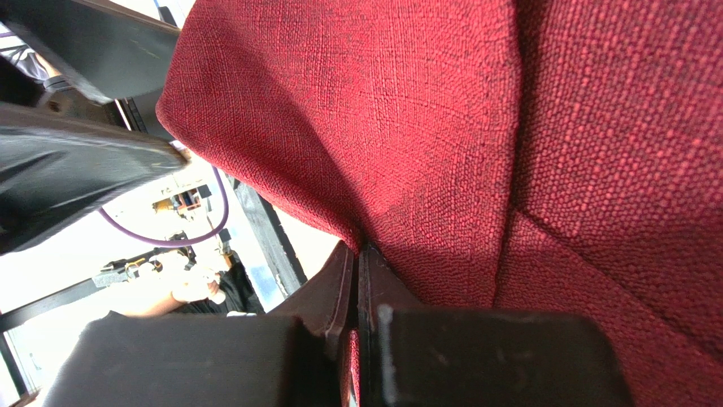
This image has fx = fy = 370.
Tell me how much more distant pixel (428, 217) is than pixel (551, 48). In cm, please.
The gap is 3.3 cm.
I'd like the distance from the camera to pixel (110, 41). In cm, please.
16.4 cm from the camera.
Pixel (424, 77) and pixel (658, 275): which of them is farther from the lens?
Pixel (424, 77) is further away.
How far does the camera sit from pixel (684, 211), in cm?
Roughly 6.6 cm.
how far is pixel (551, 48) from pixel (457, 163) in real life
In cm, please.
Just about 3.2 cm.
At what distance from the camera does pixel (457, 163) appear, in cm?
About 9.4 cm from the camera.
